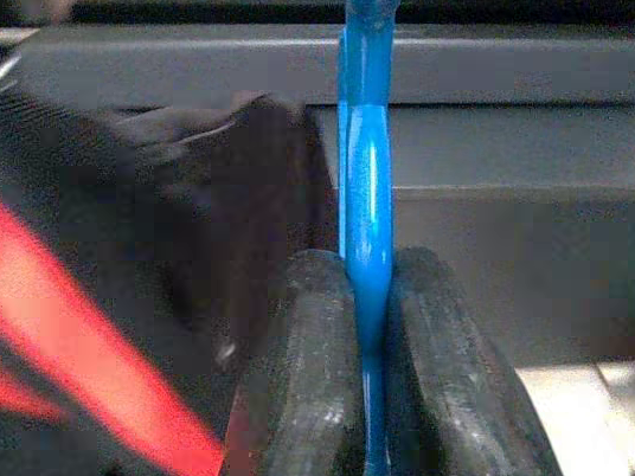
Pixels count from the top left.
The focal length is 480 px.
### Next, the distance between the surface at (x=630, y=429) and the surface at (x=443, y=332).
approximately 103.6 cm

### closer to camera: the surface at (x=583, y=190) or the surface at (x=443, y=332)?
the surface at (x=443, y=332)

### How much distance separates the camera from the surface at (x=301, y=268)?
approximately 8.6 cm

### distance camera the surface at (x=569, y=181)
approximately 50.8 cm

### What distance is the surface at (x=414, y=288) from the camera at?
approximately 7.6 cm

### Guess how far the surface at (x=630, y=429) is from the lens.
approximately 86.7 cm

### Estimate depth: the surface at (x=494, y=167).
approximately 53.0 cm

